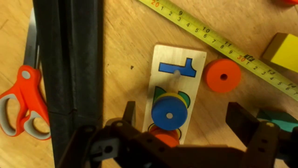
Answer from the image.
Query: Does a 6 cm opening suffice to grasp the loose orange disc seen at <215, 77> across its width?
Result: yep
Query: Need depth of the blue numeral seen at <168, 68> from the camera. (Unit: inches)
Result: Estimated at 7.0 in.
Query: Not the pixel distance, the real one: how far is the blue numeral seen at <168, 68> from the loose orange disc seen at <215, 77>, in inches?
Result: Just about 1.9 in.
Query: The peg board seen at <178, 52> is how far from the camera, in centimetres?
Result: 17.3 cm or so.
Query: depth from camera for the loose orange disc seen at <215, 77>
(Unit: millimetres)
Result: Looks like 179 mm.
